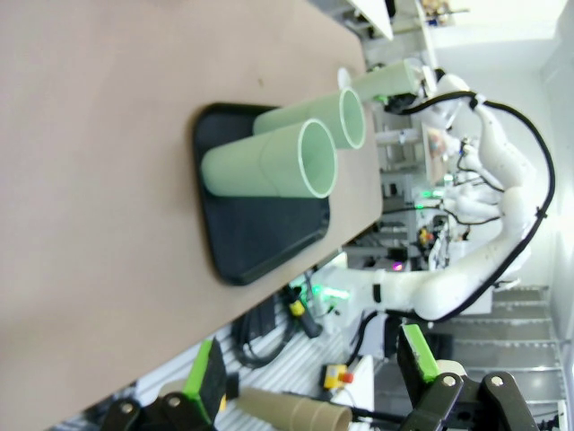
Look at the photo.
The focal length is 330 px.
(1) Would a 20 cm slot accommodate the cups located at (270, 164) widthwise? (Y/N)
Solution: Y
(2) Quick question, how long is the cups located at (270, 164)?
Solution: Around 17 cm
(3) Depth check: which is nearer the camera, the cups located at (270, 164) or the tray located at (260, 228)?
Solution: The cups
